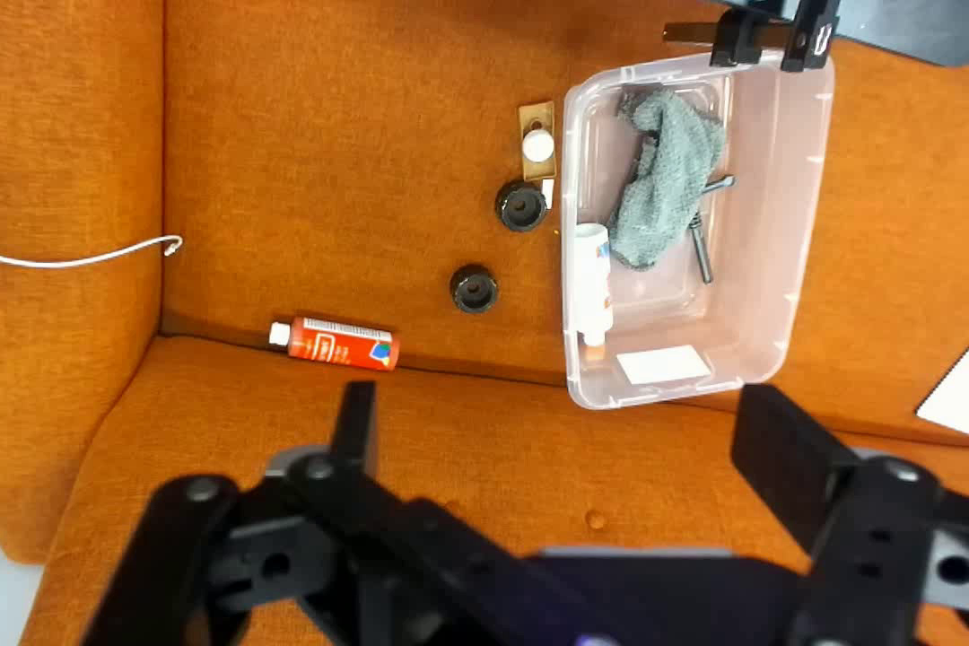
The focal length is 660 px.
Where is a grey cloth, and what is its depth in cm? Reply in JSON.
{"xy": [683, 142], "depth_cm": 74.6}
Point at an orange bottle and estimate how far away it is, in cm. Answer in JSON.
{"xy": [327, 342], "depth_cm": 87.6}
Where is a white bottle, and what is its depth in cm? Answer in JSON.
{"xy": [591, 234], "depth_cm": 79.4}
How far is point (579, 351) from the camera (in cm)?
83.2
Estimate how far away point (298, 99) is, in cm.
74.5
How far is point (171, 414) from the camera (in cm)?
75.0
